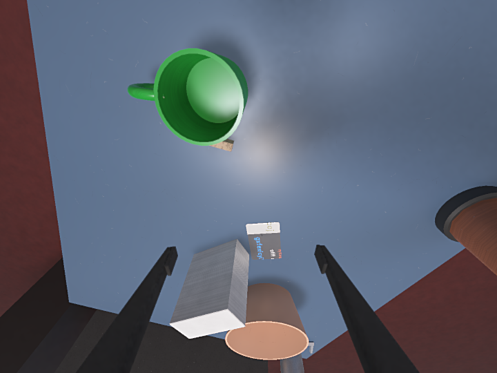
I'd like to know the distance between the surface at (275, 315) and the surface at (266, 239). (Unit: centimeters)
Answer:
12.8
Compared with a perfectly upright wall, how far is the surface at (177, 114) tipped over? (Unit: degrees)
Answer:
0
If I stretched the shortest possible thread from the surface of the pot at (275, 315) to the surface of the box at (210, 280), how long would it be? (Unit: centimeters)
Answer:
6.3
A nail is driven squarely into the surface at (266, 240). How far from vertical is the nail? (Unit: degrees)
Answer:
0
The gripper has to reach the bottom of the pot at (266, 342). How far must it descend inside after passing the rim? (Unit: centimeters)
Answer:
7.2
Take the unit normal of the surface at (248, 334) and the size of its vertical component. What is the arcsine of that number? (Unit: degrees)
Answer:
14
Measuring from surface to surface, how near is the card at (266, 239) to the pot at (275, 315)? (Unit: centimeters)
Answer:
7.0
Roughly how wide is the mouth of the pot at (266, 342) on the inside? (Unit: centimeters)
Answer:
14.5
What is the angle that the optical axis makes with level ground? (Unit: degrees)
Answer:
59
